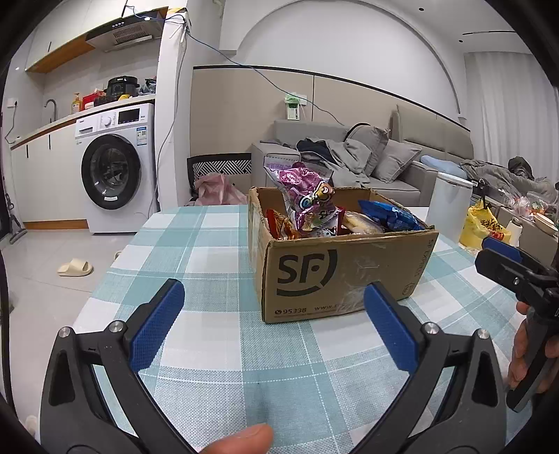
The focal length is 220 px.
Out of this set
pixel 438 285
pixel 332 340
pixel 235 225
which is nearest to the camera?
pixel 332 340

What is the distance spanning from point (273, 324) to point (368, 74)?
2.75 m

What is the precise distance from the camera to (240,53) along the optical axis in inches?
67.72

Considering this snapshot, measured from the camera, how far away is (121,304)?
0.795ft

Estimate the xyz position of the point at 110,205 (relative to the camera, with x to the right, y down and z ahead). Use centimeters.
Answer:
(-129.0, -10.6, 133.4)

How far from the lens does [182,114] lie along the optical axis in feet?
5.12

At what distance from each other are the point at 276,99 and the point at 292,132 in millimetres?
400

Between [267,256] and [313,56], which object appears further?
[313,56]

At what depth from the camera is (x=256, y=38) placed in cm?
167.3

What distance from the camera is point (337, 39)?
69.24 inches

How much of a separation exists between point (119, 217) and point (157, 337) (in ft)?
6.08

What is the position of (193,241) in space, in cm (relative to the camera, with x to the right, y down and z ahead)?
(-17.3, 4.8, 43.8)

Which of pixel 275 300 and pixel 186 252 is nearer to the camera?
pixel 275 300

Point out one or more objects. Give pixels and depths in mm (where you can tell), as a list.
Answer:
- washing machine (116, 170): 1342 mm
- sofa (396, 191): 1536 mm
- brown cardboard box (335, 276): 227 mm
- blue pack (388, 217): 267 mm
- yellow bag (484, 227)
- red pack (279, 227): 256 mm

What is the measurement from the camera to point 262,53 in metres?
1.75

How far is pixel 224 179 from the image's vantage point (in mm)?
1969

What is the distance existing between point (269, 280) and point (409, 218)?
0.702ft

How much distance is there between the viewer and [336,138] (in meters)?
2.04
